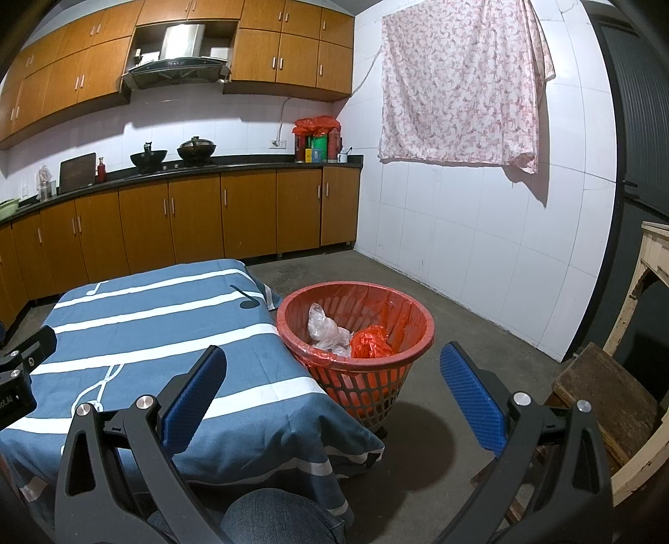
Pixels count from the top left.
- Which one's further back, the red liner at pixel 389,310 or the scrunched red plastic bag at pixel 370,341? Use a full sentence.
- As for the red liner at pixel 389,310 and the scrunched red plastic bag at pixel 370,341, the farther away is the red liner.
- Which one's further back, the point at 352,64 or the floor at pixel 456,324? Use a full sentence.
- As for the point at 352,64 and the floor at pixel 456,324, the farther away is the point at 352,64.
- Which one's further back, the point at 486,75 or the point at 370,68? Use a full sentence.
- As for the point at 486,75 and the point at 370,68, the farther away is the point at 370,68.
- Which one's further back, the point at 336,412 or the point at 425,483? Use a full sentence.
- As for the point at 336,412 and the point at 425,483, the farther away is the point at 425,483.
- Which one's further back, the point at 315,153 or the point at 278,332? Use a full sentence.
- As for the point at 315,153 and the point at 278,332, the farther away is the point at 315,153.
